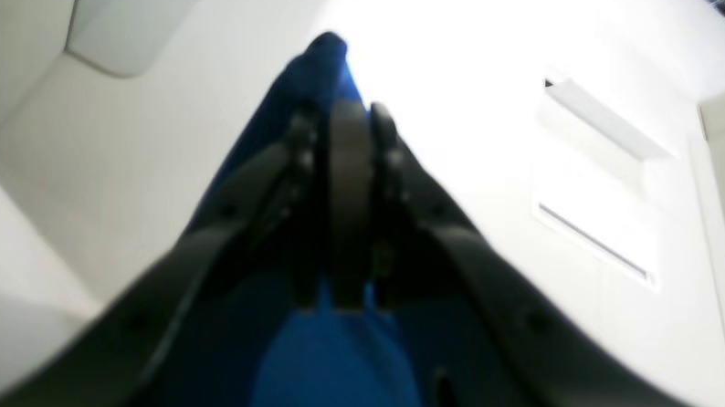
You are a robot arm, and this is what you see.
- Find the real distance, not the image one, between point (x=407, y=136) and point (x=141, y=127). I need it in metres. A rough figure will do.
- Around 0.26m.
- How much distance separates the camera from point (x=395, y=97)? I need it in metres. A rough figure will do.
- Close to 0.53m.
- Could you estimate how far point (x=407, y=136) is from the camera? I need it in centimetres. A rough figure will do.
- Approximately 52cm.
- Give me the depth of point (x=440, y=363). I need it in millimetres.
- Roughly 82mm from the viewpoint.
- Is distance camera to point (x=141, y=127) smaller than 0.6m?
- yes
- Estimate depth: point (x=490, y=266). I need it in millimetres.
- Estimated at 74mm.
